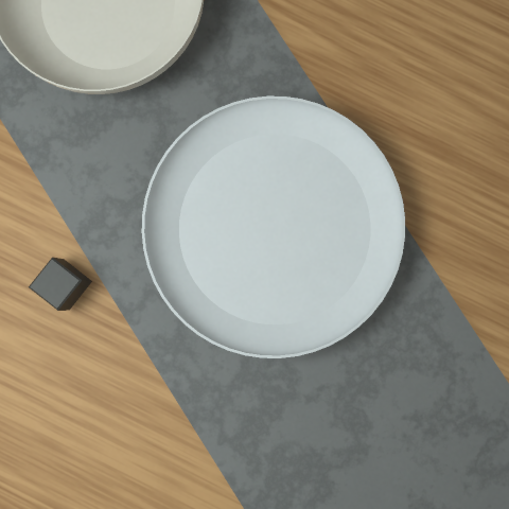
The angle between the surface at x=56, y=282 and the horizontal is 0 deg.
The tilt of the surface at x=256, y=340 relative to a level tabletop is 37 deg.
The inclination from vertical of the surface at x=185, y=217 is 89 deg.
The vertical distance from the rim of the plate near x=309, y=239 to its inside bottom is 0.021 m.
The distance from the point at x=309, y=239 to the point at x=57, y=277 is 0.189 m.
